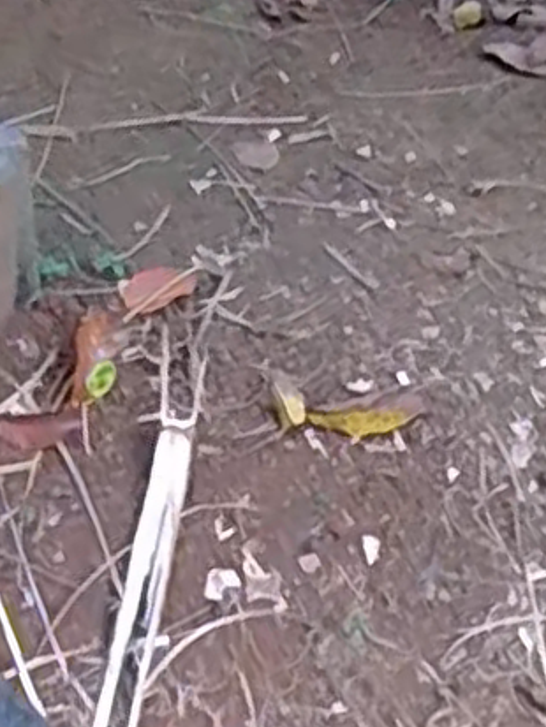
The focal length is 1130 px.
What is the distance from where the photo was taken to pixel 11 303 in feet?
3.661

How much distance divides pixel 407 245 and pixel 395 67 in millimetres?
453

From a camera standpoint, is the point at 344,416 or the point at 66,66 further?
the point at 66,66

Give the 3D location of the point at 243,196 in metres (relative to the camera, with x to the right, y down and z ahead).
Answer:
(-0.035, -0.205, 1.365)

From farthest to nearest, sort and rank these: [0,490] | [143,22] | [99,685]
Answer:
[143,22] → [0,490] → [99,685]

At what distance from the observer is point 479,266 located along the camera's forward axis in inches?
50.15

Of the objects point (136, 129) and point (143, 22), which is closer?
point (136, 129)

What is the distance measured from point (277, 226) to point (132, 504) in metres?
0.447

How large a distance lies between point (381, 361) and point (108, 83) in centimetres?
63.7

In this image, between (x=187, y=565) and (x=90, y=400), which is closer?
(x=187, y=565)

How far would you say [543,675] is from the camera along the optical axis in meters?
0.915

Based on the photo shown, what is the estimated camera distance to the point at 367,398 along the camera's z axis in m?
1.111

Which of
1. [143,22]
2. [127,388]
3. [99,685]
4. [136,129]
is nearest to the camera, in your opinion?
[99,685]

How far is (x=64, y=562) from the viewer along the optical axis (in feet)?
3.138

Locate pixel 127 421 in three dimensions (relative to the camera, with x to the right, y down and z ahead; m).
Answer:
(-0.136, 0.053, 1.073)

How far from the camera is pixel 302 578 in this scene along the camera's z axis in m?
0.958

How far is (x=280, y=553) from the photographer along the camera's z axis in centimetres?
97.2

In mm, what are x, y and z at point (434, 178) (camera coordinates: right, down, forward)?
(204, -234, 1411)

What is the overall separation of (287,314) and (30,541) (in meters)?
0.384

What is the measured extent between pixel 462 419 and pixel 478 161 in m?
0.472

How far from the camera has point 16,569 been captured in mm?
941

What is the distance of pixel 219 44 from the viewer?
1.640 meters

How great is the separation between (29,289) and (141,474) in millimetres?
268
